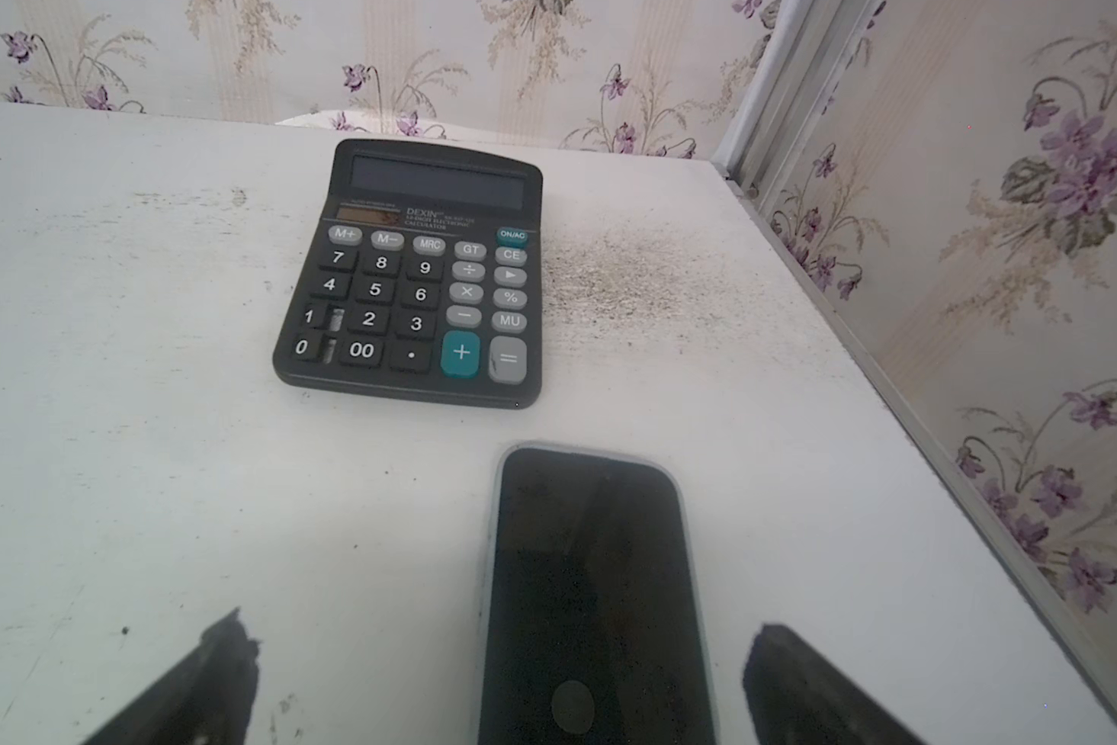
Starting at the black-screened phone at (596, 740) in the picture, which direction, right or left, leads horizontally to the calculator? -> left
Would a block dropped immediately to the image-right of the black-screened phone crowd the space between the black-screened phone and the calculator? -> no
Scanning this photo from top to bottom, which do you reach first, the black-screened phone or the calculator? -> the calculator
